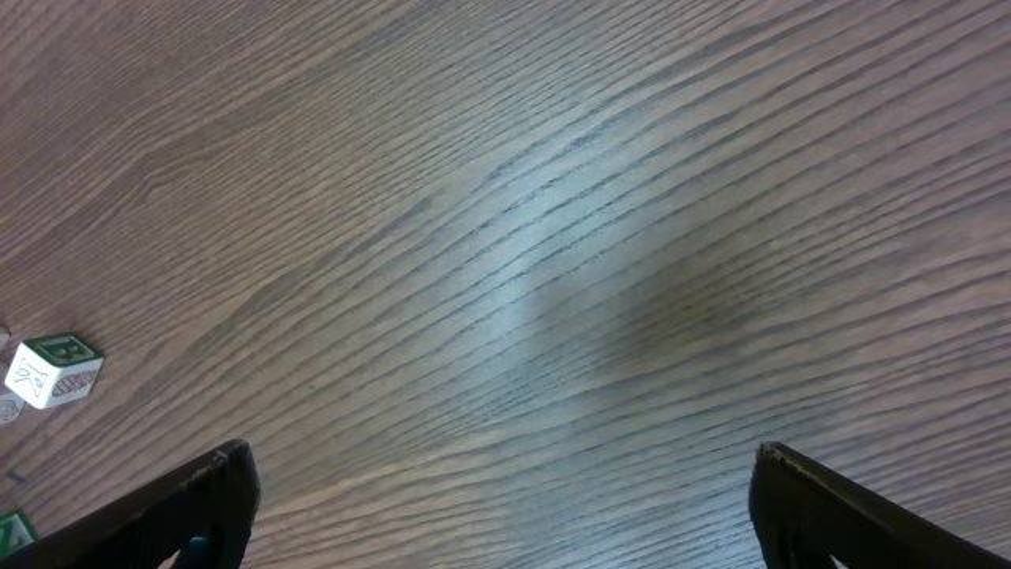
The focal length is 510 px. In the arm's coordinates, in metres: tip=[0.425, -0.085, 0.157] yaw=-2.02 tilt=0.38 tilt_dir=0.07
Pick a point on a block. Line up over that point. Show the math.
Block: at (57, 362)
Where the gripper would land: (565, 320)
Error right in the image ≈ -0.290 m
Error up in the image ≈ -0.033 m
Image right, in the arm's axes = (cos(yaw), sin(yaw)) = (cos(-2.02), sin(-2.02)) = (-0.434, -0.901)
Image up, in the arm's axes = (-sin(yaw), cos(yaw)) = (0.901, -0.434)
Move = error right × image right + error up × image up = -0.290 × (-0.434, -0.901) + (-0.033) × (0.901, -0.434) = (0.096, 0.276) m
Goal = tip + move = (0.425, -0.085) + (0.096, 0.276) = (0.521, 0.191) m
Length of the move = √(0.096² + 0.276²) = 0.292 m
Lined up to begin with (within 0.02 m)? 0.292 ≥ 0.02, so no
